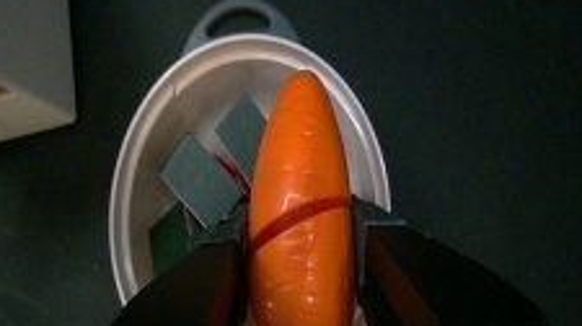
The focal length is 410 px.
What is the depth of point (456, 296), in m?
0.081
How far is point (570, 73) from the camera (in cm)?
19.6
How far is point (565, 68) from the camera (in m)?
0.197
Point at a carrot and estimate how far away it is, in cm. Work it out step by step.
Location: (301, 223)
Endpoints: (252, 241), (350, 241)
Size in pixels = 350 - 252 = 98 px
True size ≈ 2.9 cm
Distance = focal length · true size / size in pixels = 410 · 2.9 / 98 = 12.1 cm
